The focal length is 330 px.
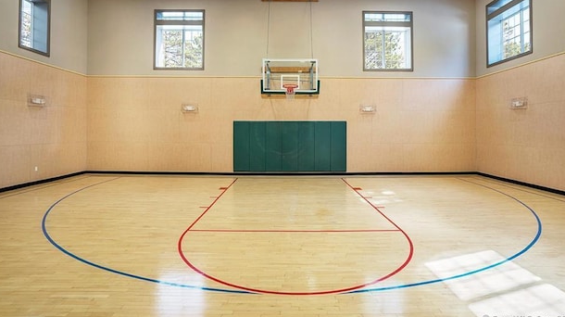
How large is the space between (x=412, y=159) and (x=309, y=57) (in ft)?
16.1

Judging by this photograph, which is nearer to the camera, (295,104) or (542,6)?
(542,6)

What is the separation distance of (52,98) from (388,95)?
10.3 meters

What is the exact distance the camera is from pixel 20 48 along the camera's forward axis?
810cm

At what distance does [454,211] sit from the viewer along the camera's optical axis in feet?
19.3

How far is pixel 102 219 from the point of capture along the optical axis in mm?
5355

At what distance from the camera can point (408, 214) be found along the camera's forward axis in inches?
225

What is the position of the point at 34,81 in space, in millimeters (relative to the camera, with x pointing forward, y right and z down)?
(8616, -6519, -2035)

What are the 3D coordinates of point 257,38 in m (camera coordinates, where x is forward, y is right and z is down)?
(10.81, -0.84, -3.97)

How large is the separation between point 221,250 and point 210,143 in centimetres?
749

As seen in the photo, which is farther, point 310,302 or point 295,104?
point 295,104

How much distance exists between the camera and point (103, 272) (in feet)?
10.6

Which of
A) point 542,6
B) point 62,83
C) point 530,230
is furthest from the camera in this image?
point 62,83

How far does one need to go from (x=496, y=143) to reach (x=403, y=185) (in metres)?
3.59

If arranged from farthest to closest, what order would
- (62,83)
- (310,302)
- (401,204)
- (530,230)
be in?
(62,83), (401,204), (530,230), (310,302)

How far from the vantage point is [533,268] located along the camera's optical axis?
334 cm

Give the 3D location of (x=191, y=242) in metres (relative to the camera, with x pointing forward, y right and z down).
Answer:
(4.21, -1.17, 1.08)

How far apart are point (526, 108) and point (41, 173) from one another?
13149mm

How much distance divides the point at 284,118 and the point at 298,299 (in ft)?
28.5

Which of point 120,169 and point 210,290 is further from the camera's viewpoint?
point 120,169

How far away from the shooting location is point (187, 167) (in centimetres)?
1103

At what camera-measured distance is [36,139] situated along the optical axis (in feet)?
28.7

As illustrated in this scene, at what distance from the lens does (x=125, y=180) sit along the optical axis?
9857 mm
